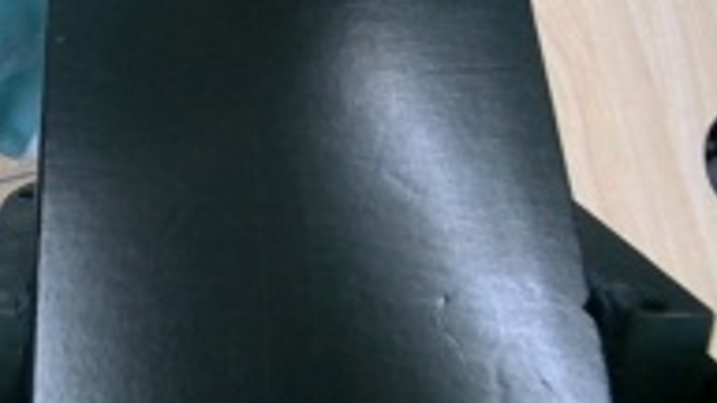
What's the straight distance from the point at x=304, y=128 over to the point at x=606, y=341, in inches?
1.3 inches
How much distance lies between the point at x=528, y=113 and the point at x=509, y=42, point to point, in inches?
0.3 inches
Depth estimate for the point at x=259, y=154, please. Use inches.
3.1 inches
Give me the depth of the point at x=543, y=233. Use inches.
3.2 inches
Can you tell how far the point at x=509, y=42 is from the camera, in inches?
3.4 inches
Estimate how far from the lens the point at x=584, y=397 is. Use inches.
3.0 inches
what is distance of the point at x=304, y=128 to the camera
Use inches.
3.1 inches
